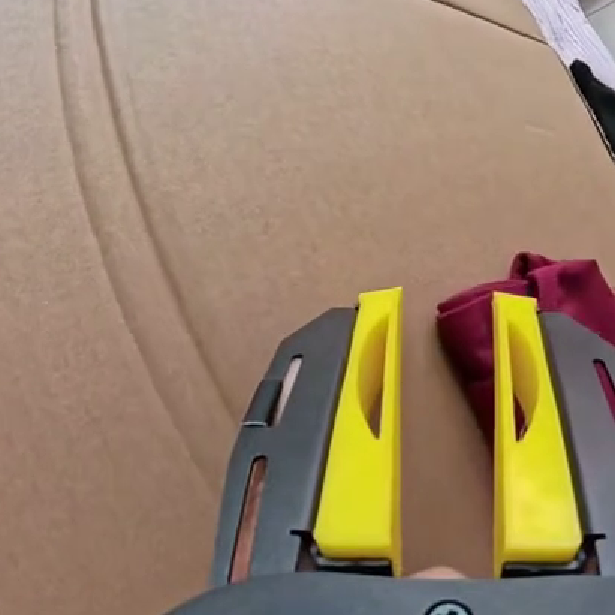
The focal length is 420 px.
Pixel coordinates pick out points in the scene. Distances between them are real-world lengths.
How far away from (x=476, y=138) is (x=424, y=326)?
0.803 ft

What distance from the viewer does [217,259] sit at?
10.10 inches

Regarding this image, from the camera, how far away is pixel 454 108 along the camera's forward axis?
407 mm

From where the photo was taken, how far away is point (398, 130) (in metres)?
0.353

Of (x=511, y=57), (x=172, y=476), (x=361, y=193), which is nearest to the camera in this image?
(x=172, y=476)

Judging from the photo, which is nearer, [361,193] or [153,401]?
[153,401]

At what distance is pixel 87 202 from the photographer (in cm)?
23.2

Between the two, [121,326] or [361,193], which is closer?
[121,326]

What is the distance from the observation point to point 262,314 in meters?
0.260

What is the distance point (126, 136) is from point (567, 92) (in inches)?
31.18

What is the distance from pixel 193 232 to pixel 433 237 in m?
0.192

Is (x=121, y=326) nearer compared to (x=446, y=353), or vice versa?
(x=121, y=326)

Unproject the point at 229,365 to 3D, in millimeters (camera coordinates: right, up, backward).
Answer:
(-46, -33, -245)

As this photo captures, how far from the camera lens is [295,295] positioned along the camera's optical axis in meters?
0.271

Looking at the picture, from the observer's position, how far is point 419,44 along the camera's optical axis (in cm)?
41.3

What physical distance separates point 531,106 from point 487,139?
195 millimetres

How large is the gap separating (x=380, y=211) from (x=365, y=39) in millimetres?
197

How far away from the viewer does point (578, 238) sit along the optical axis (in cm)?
47.3

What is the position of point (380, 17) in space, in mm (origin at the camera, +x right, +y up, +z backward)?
(60, 316, -391)

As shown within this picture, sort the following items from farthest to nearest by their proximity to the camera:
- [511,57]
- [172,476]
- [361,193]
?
[511,57]
[361,193]
[172,476]

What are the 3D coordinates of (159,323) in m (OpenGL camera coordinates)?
(-0.084, -0.009, -0.236)

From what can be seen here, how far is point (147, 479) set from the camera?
21.4 cm

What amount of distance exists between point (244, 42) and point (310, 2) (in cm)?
10.6
